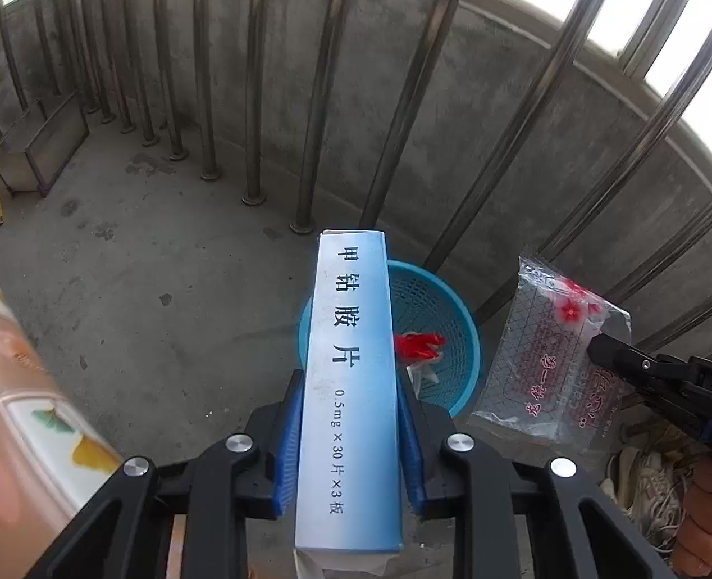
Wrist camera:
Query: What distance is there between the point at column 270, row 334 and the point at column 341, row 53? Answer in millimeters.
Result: Approximately 544 millimeters.
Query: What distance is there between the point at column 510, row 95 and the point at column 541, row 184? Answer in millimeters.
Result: Approximately 163 millimeters.
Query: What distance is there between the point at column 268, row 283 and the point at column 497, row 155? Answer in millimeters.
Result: Approximately 516 millimeters.
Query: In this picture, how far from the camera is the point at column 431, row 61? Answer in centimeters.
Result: Approximately 40.0 centimeters.
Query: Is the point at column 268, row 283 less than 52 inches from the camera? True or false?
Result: True.
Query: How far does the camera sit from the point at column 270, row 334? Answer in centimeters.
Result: Approximately 66.8 centimeters.
